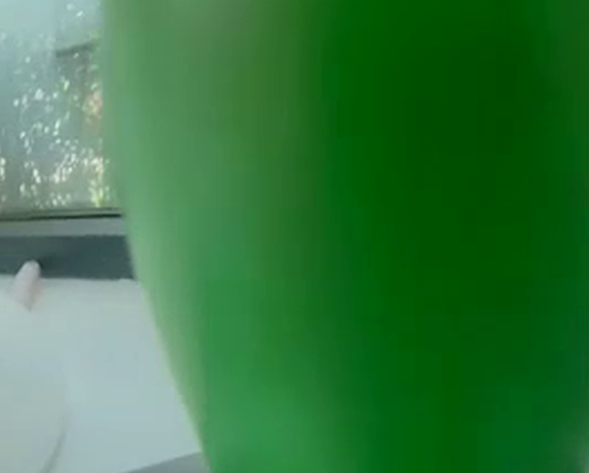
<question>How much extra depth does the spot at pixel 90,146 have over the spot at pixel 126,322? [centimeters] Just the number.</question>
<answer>20.0</answer>
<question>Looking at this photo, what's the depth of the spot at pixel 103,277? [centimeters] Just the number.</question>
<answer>34.5</answer>
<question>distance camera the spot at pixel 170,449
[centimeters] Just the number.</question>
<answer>15.8</answer>
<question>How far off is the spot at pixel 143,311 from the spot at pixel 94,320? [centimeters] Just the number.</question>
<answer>4.4</answer>
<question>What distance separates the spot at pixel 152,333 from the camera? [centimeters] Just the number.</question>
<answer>25.8</answer>
